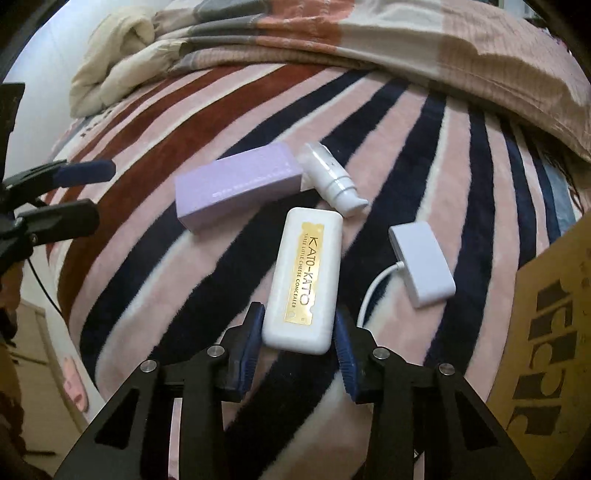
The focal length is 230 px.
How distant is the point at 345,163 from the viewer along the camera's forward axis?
0.571 feet

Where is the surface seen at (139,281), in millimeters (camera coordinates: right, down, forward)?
(-115, 22, 139)

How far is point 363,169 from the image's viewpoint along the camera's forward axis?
6.70 inches

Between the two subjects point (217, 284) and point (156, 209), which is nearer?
point (217, 284)

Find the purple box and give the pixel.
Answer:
(236, 187)

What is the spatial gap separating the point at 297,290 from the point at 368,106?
0.239 metres

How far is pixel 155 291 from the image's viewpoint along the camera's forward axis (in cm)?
13.5

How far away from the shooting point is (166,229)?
0.156 metres

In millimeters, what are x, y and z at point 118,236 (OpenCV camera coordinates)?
(-157, -14, 157)

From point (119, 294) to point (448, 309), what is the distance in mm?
231

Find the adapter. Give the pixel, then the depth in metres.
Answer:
(423, 262), 0.120 metres

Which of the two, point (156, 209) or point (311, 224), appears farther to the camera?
point (156, 209)

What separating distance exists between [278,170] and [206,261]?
7.7cm

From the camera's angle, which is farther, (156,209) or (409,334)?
(156,209)

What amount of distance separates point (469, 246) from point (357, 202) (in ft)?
0.310

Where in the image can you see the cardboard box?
(550, 332)

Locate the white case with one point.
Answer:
(305,279)

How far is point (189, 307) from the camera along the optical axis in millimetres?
131

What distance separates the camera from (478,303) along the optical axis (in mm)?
113

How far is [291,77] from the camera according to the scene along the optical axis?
10.80 inches

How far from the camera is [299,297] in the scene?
0.367 ft
